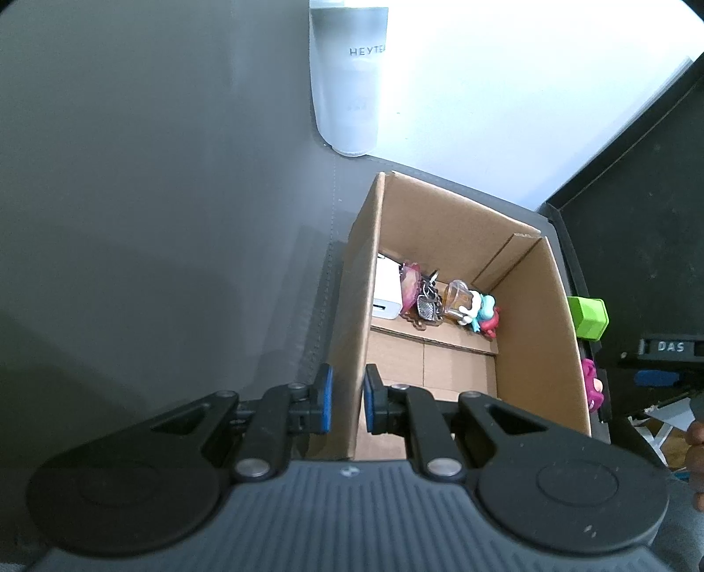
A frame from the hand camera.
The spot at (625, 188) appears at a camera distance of 12.1 in.
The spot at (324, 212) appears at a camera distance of 9.7 in.
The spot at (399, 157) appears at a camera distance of 13.3 in.
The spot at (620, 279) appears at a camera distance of 12.1 in.
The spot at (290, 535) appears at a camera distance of 1.7 in.
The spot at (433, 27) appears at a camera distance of 8.1 in.
